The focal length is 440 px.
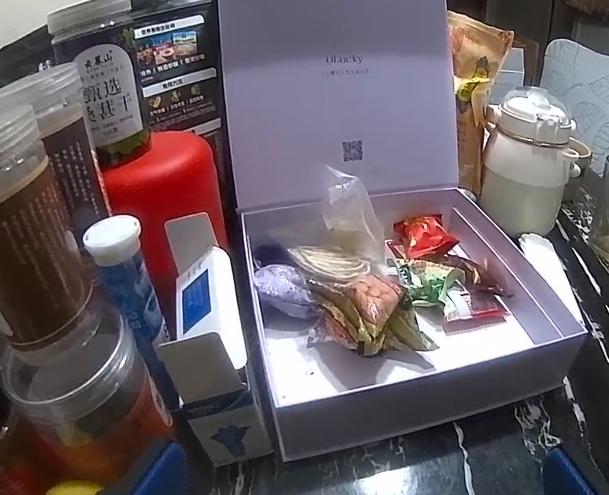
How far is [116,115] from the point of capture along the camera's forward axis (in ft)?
0.88

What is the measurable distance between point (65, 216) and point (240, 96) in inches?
9.07

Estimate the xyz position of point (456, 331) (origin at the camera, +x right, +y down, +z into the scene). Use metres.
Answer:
(0.124, 0.067, 0.342)

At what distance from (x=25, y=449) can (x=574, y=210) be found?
0.64 m

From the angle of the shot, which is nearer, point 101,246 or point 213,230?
point 101,246

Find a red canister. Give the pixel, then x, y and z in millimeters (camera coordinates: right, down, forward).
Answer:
(162, 196), at (-94, -36, 282)

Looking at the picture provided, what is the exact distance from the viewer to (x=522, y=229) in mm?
435

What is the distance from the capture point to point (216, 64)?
1.235 ft

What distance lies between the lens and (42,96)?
7.33 inches

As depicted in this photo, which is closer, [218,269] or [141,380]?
[141,380]

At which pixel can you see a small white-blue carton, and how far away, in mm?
[212,347], 202 mm

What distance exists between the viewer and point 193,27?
1.175 ft

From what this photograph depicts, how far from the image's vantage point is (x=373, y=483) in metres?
0.24

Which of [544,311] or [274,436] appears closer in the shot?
[274,436]

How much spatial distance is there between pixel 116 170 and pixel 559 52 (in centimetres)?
91.5

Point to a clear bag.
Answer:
(349, 207)

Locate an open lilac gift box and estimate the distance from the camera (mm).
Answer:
(435, 405), 259 mm

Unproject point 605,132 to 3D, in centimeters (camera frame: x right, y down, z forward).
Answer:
(53.0, -23.3, 65.1)

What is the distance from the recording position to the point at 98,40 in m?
0.24

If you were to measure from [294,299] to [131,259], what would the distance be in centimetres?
14.6

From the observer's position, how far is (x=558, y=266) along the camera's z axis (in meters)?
0.39

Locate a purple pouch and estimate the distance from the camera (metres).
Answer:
[281, 286], 0.344 metres
